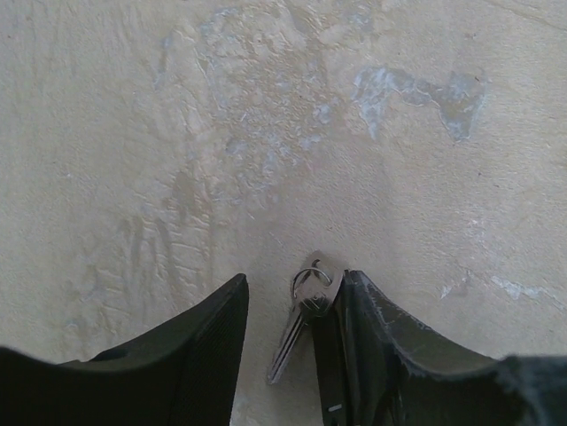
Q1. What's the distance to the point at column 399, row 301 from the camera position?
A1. 5.9 in

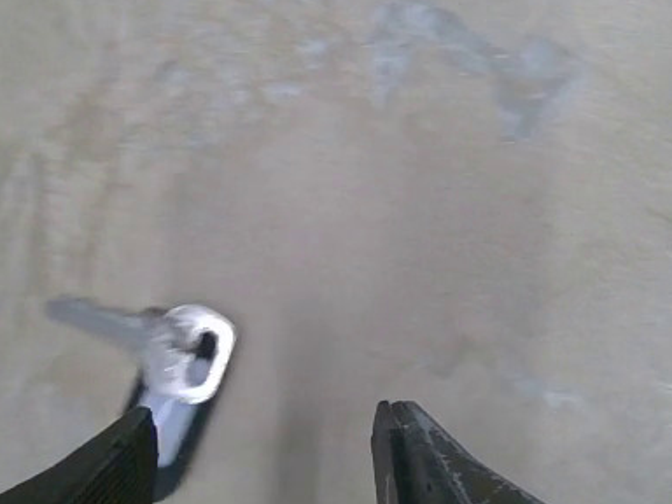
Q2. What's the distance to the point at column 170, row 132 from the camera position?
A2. 8.3 in

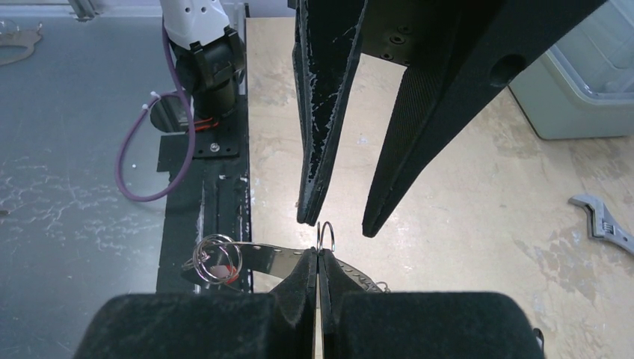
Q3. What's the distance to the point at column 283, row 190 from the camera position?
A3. 18.5 in

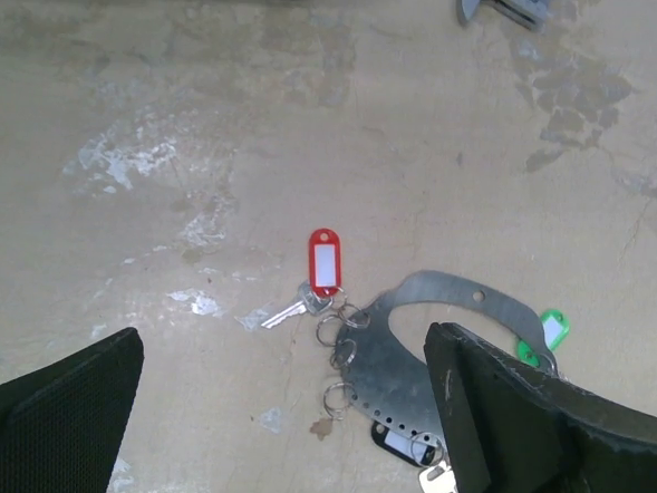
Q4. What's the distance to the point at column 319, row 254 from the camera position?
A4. 13.4 in

